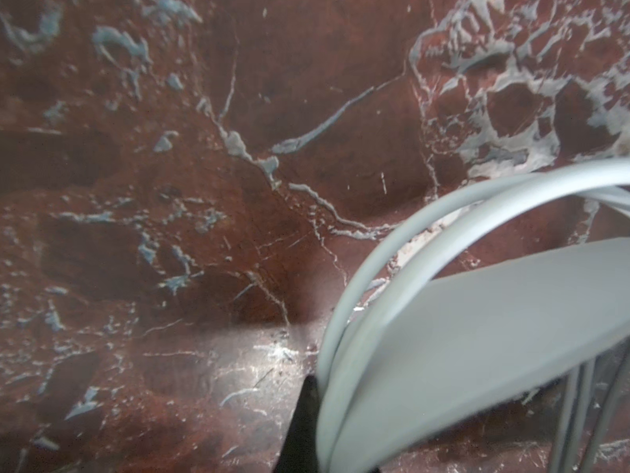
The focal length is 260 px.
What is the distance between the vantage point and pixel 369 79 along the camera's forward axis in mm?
103

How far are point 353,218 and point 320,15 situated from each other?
0.072m

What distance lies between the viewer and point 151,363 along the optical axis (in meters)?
0.112

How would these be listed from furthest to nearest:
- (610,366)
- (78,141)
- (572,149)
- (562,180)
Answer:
(610,366) > (572,149) > (78,141) > (562,180)

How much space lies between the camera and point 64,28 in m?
0.089

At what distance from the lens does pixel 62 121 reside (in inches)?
3.67

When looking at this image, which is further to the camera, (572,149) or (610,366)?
(610,366)

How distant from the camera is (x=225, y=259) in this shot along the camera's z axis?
10.9cm

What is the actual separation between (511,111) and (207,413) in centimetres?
18.4

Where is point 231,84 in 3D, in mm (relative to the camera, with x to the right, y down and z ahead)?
(-30, -51, 98)

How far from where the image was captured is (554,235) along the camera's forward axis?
12.8 centimetres

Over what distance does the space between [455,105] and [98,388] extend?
0.603 feet

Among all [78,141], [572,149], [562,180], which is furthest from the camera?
[572,149]

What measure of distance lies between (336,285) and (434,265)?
0.194 ft

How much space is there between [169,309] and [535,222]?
0.561 ft

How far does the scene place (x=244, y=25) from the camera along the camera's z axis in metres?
0.095

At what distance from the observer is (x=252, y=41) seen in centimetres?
9.6

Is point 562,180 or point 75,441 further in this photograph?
point 75,441

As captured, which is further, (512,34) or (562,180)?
(512,34)

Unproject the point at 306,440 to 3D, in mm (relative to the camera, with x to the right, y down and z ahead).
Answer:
(-2, 46, 64)

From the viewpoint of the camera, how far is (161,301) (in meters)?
0.108

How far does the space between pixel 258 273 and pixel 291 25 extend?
0.291 ft

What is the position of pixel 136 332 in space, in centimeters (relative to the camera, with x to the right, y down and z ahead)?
(-7.2, 3.6, 10.9)
